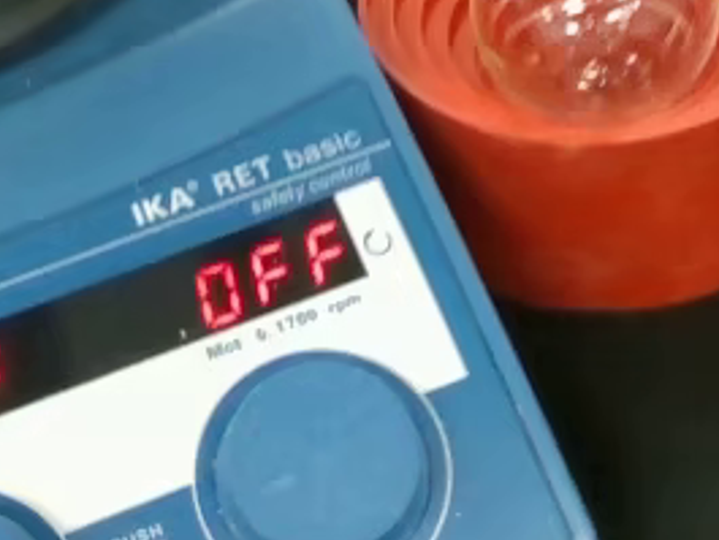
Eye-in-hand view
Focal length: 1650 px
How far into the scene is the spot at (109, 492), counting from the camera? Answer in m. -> The camera is 0.267 m from the spot at (109, 492).
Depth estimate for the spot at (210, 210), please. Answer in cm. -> 28.7 cm, roughly.
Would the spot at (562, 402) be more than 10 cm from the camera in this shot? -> yes
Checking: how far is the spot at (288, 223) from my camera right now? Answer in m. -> The camera is 0.286 m from the spot at (288, 223).
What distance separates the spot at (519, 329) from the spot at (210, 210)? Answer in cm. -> 7.5 cm or so.
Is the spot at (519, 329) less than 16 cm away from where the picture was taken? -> no
